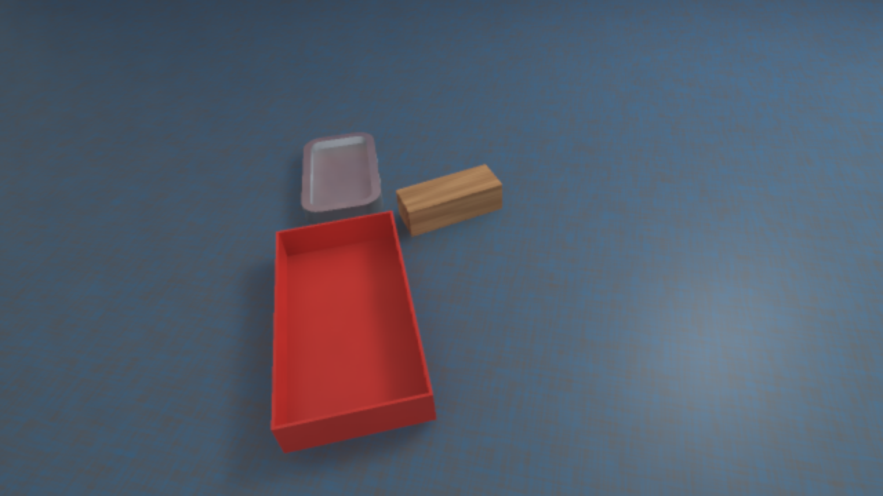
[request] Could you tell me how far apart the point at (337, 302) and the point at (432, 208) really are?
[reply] 104 mm
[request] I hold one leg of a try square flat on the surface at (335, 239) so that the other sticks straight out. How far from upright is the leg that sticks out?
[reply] 89°
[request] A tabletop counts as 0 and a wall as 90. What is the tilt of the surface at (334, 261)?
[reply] 0°
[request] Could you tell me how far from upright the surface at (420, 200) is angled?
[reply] 89°
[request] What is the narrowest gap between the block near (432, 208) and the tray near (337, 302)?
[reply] 11 mm
